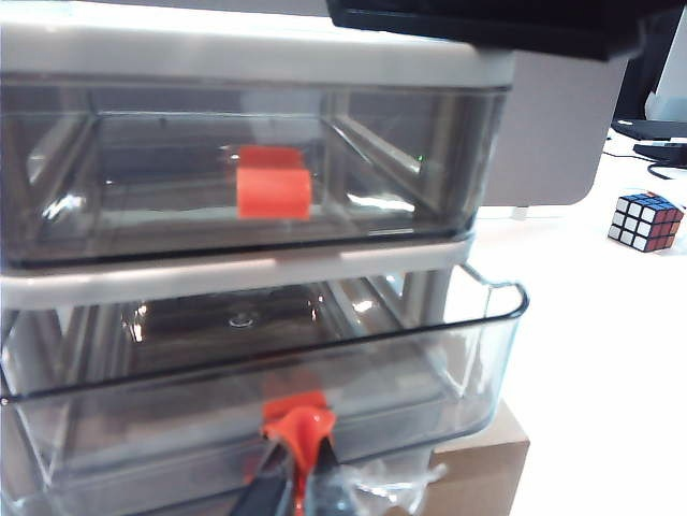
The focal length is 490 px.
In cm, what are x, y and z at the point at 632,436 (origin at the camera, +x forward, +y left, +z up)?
(34.8, -19.9, -12.6)

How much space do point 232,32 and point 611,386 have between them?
40.6 centimetres

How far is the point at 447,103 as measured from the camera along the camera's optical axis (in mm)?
118

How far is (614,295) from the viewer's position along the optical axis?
1.761ft

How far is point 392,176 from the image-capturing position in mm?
124

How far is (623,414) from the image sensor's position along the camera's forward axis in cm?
36.9

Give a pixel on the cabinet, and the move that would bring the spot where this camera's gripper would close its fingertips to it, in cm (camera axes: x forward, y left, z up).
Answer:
[269, 55], offset (0.9, 0.8, 8.1)

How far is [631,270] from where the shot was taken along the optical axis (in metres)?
0.60

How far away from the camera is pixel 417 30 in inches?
4.85

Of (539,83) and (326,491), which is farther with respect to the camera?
(539,83)

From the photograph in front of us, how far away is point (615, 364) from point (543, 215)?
37.5 centimetres

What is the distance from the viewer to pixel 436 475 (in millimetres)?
196

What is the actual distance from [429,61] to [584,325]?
436 mm

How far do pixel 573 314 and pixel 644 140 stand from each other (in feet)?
3.39

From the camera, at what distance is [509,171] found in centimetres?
67.3

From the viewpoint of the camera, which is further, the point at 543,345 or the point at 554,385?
the point at 543,345

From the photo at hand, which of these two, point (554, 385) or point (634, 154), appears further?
point (634, 154)

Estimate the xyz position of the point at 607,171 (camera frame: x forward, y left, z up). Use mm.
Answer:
(1031, -535, 185)
